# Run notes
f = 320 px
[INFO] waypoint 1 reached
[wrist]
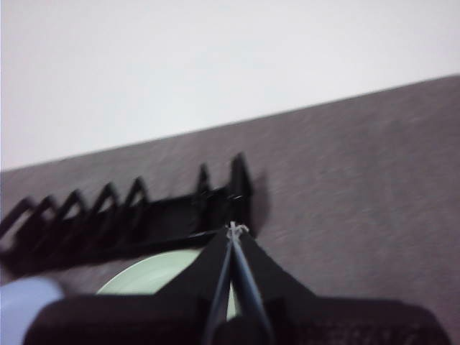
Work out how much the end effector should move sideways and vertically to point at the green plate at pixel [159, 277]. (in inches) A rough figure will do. left 4, down 9
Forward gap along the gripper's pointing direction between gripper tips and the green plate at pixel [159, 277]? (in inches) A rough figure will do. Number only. 10
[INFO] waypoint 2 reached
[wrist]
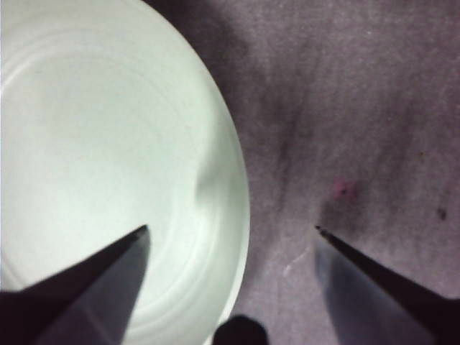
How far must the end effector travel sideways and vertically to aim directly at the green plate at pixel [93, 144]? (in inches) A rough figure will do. left 3, up 1
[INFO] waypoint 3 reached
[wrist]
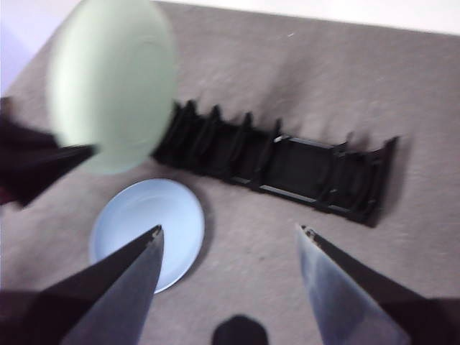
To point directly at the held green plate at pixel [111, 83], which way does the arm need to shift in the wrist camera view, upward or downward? up
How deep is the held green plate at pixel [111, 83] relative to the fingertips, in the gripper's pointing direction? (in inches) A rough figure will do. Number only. 10
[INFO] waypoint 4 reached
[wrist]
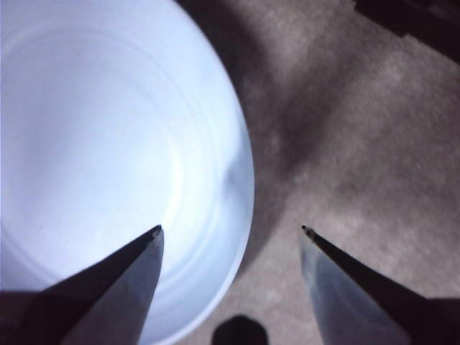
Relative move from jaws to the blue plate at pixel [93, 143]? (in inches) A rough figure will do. left 3, up 1, forward 3
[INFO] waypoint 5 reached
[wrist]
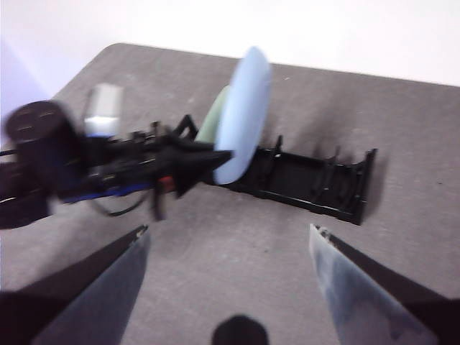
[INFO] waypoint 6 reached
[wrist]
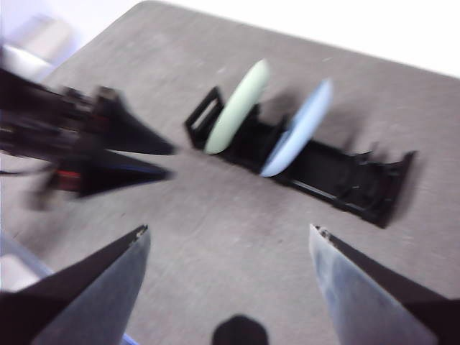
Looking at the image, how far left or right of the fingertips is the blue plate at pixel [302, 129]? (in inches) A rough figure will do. right 4
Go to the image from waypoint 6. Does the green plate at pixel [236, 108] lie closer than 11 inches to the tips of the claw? no
